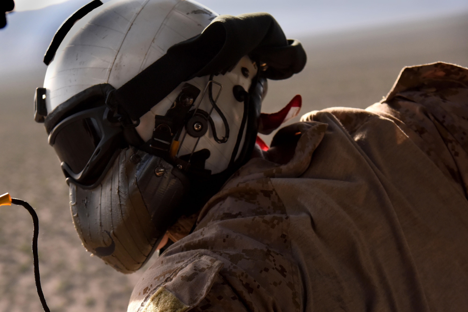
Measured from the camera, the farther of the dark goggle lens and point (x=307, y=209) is the dark goggle lens.
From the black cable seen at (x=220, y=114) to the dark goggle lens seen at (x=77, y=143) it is 7.8 in.
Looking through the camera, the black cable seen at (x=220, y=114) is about 33.8 in away.
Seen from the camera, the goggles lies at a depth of 33.8 in.
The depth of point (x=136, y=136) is 33.2 in.
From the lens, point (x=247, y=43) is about 32.7 in away.
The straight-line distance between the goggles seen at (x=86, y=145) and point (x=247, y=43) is 10.1 in.
